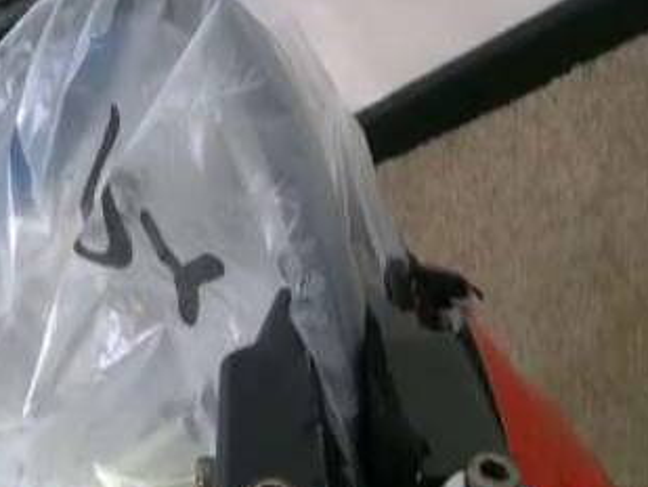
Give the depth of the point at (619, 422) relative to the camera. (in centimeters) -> 44.5cm
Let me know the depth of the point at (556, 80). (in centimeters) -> 56.5cm
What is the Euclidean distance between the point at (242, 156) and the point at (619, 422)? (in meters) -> 0.392m
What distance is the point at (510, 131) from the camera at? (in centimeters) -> 57.3cm
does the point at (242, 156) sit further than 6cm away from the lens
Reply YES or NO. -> YES
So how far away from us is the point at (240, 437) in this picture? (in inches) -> 3.7in
